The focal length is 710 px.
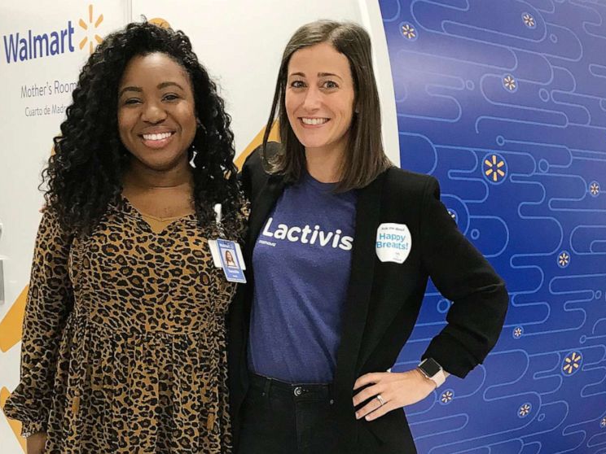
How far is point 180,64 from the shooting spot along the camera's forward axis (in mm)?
1582

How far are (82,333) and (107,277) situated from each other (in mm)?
153

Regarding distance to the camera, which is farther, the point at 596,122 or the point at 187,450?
the point at 596,122

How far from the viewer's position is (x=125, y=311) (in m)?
1.52

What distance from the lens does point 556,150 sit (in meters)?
2.11

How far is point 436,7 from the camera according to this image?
1855 millimetres

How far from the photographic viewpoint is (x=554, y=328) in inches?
85.1

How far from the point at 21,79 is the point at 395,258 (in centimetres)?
190

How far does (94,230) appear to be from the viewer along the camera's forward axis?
1.52 m

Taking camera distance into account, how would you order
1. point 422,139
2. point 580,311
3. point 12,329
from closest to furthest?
point 422,139 → point 580,311 → point 12,329

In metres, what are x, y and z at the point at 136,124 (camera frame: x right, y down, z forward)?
(-0.36, -0.22, 1.53)

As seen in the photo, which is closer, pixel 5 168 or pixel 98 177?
pixel 98 177

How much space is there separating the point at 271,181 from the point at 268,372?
0.43m

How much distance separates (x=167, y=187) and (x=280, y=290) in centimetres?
36

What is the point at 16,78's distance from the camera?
9.04 feet

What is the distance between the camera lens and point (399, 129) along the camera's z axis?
173 centimetres

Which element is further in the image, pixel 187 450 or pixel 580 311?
pixel 580 311

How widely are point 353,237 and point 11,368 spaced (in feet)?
6.48

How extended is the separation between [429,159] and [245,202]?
1.58 feet

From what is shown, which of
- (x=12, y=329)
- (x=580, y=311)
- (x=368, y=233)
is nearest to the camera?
(x=368, y=233)

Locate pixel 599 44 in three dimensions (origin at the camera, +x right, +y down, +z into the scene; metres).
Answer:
(0.99, -0.61, 2.34)

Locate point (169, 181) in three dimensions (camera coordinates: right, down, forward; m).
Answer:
(-0.30, -0.10, 1.62)

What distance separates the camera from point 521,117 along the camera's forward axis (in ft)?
6.62
